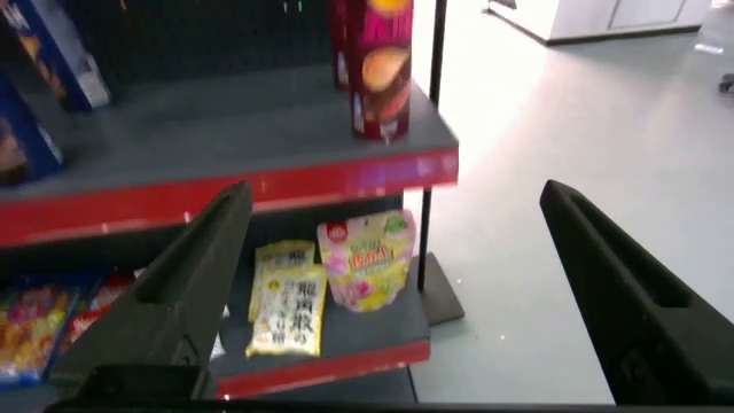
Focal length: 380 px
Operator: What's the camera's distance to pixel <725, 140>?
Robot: I'd say 7.0 feet.
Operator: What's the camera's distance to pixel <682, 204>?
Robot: I'd say 5.8 feet.
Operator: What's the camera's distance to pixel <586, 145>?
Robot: I'd say 7.0 feet.
